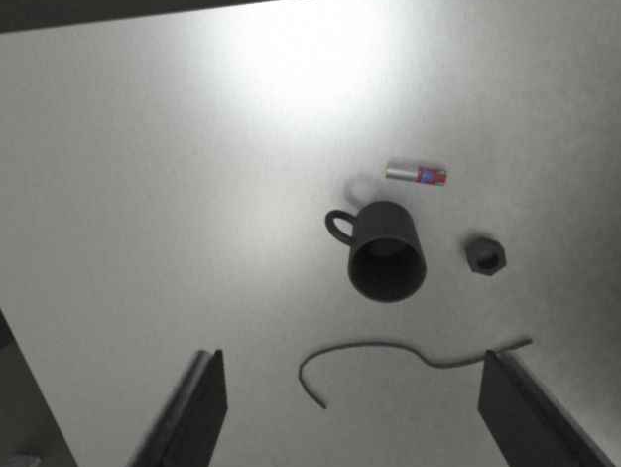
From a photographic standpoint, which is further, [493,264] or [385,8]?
[493,264]

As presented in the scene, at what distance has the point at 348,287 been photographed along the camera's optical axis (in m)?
0.472

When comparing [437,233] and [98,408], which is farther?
[98,408]

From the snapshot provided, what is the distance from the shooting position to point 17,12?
48.33 inches

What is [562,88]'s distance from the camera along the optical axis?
340 mm

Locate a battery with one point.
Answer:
[416,174]

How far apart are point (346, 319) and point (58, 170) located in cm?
44.0

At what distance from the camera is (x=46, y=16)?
121.7cm

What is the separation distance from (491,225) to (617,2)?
233 millimetres

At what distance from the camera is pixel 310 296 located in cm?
48.7

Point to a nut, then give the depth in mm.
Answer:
[489, 263], 417 mm

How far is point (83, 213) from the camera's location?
0.492m

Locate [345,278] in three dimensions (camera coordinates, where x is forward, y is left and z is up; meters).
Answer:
(0.467, -0.048, -0.060)

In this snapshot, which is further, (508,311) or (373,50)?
(508,311)

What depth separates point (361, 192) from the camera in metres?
0.416

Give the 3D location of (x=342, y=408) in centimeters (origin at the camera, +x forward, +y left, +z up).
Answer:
(56.4, -5.2, -28.0)

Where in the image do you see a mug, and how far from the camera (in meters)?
[381,258], 0.434 meters

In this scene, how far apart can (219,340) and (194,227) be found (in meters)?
0.190

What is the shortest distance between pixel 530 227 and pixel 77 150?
567mm

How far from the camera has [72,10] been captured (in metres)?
1.195
